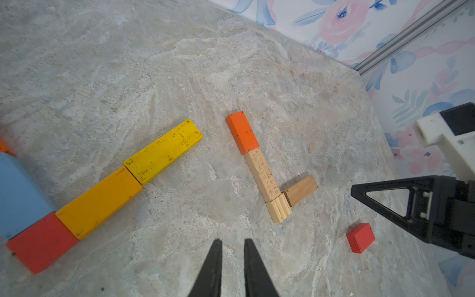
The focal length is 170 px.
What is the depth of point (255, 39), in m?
0.368
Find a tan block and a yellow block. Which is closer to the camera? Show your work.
Tan block: pixel (268, 186), depth ≈ 24.4 cm
Yellow block: pixel (91, 208), depth ≈ 14.8 cm
Compare the depths: 14.8 < 24.4
Closer: yellow block
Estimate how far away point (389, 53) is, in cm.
55.5
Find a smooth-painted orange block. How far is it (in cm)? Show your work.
Pixel: (236, 120)
Endpoints: (233, 113), (250, 150)
Span in the image = √((250 - 233)² + (150 - 113)²) = 41 px
Real span ≈ 5.9 cm
Distance = focal length · real span / span in the image = 170 · 5.9 / 41 = 24.5 cm
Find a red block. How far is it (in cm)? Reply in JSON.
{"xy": [360, 237], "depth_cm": 30.3}
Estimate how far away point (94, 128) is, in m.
0.180
